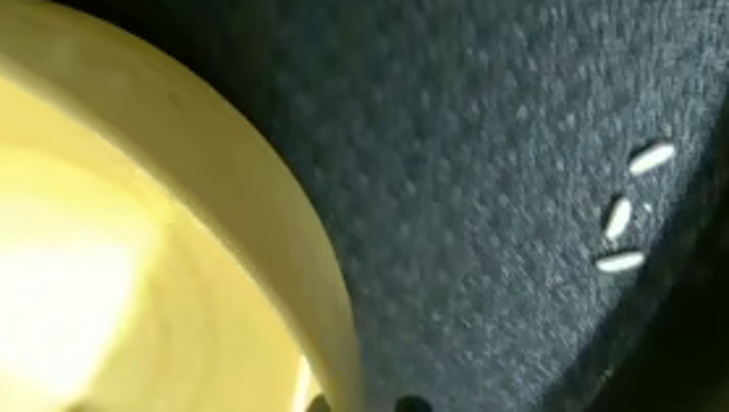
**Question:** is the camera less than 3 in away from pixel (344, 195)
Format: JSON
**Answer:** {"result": false}

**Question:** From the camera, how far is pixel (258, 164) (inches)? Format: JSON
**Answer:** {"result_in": 4.5}

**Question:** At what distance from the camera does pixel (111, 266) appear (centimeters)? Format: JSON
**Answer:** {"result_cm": 12.3}

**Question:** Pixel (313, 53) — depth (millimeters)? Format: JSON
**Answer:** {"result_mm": 112}

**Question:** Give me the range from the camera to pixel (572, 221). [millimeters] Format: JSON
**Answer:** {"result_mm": 122}

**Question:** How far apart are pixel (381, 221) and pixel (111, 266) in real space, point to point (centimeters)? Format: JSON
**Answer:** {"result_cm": 3.9}

